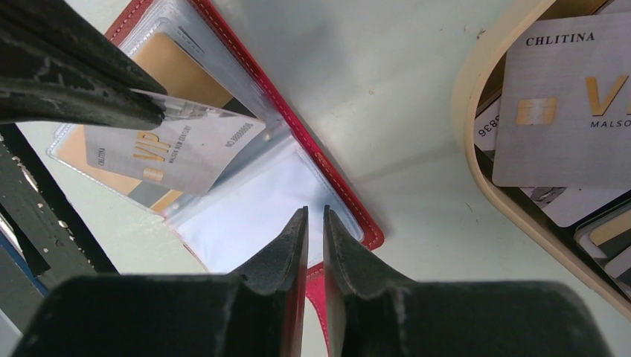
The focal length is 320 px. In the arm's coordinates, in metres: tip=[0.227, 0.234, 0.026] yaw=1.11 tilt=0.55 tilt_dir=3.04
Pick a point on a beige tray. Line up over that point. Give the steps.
Beige tray: pixel (478, 82)
Where the gripper would land: (319, 204)
Error right in the picture ≈ 0.053 m
Error up in the picture ≈ 0.064 m
Picture right, in the arm's axes = (cos(yaw), sin(yaw)) = (cos(1.11), sin(1.11)) = (0.445, 0.896)
Picture up, in the arm's axes = (-sin(yaw), cos(yaw)) = (-0.896, 0.445)
Move = error right × picture right + error up × picture up = 0.053 × (0.445, 0.896) + 0.064 × (-0.896, 0.445) = (-0.034, 0.076) m
Target = tip + move = (0.227, 0.234) + (-0.034, 0.076) = (0.193, 0.310) m
Length of the move = √((-0.034)² + 0.076²) = 0.083 m
Lined up before the move (within 0.02 m)? 0.083 ≥ 0.02, so no
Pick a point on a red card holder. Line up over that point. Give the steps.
Red card holder: pixel (226, 36)
Where the gripper would land: (319, 204)
Error right in the picture ≈ -0.043 m
Error up in the picture ≈ 0.077 m
Picture right, in the arm's axes = (cos(yaw), sin(yaw)) = (cos(1.11), sin(1.11)) = (0.445, 0.896)
Picture up, in the arm's axes = (-sin(yaw), cos(yaw)) = (-0.896, 0.445)
Move = error right × picture right + error up × picture up = -0.043 × (0.445, 0.896) + 0.077 × (-0.896, 0.445) = (-0.088, -0.004) m
Target = tip + move = (0.227, 0.234) + (-0.088, -0.004) = (0.139, 0.230) m
Length of the move = √((-0.088)² + (-0.004)²) = 0.088 m
Lined up before the move (within 0.02 m)? 0.088 ≥ 0.02, so no
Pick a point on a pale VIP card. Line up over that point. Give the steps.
Pale VIP card: pixel (564, 132)
Where the gripper would land: (319, 204)
Error right in the picture ≈ 0.086 m
Error up in the picture ≈ 0.047 m
Picture right, in the arm's axes = (cos(yaw), sin(yaw)) = (cos(1.11), sin(1.11)) = (0.445, 0.896)
Picture up, in the arm's axes = (-sin(yaw), cos(yaw)) = (-0.896, 0.445)
Move = error right × picture right + error up × picture up = 0.086 × (0.445, 0.896) + 0.047 × (-0.896, 0.445) = (-0.004, 0.098) m
Target = tip + move = (0.227, 0.234) + (-0.004, 0.098) = (0.223, 0.332) m
Length of the move = √((-0.004)² + 0.098²) = 0.098 m
Lined up before the move (within 0.02 m)? 0.098 ≥ 0.02, so no
